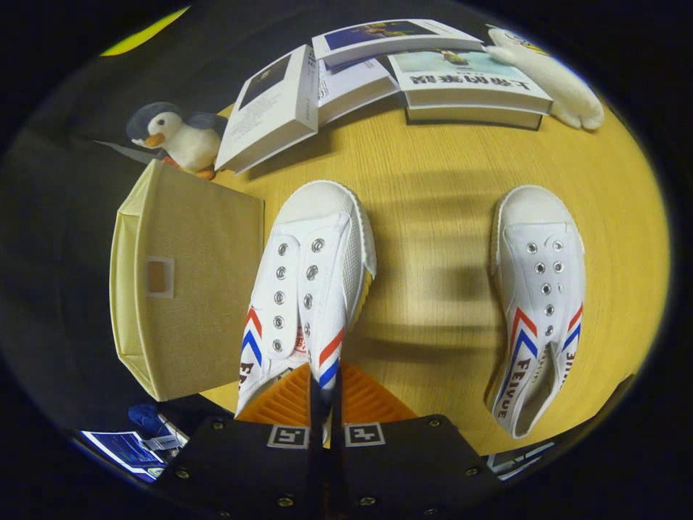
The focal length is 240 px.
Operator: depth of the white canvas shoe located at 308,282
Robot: 13.0 cm
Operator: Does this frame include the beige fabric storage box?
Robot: Yes
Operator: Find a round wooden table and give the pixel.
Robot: 434,216
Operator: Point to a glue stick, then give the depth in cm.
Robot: No glue stick in view
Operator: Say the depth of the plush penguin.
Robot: 27.4 cm
